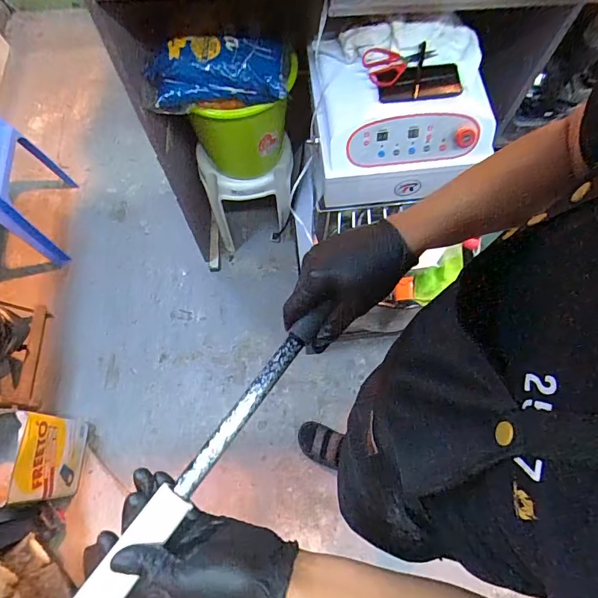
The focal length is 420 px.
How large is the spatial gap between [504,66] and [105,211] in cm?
158.8

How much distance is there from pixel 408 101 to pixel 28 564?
1393 mm

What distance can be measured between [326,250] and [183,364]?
1.284 meters

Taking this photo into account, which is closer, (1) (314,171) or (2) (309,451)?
(1) (314,171)

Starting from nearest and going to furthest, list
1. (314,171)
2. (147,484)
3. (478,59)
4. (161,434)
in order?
(147,484) < (478,59) < (314,171) < (161,434)

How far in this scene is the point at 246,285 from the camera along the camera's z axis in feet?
5.650

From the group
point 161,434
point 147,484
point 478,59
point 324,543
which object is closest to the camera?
point 147,484

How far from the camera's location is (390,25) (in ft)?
2.711

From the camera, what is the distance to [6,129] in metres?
1.426

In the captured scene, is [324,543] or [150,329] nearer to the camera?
[324,543]

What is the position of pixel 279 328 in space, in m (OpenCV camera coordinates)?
(-0.078, 0.116, 1.663)

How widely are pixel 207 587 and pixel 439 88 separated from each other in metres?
0.892

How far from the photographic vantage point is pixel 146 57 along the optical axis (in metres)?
0.910

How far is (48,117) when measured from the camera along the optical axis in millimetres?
1866

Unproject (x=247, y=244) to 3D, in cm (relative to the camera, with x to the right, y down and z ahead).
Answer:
(-21.1, -22.6, 173.5)

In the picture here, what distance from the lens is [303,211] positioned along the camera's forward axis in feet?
3.761

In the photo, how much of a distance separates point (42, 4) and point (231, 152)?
70.21 inches

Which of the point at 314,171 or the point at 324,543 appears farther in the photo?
the point at 324,543

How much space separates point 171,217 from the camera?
1.789m

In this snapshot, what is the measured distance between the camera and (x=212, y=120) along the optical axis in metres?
1.086

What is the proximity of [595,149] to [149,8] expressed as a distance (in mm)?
807

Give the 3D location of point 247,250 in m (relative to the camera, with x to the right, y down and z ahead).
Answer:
(-0.214, -0.199, 1.740)

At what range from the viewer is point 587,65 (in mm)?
1069
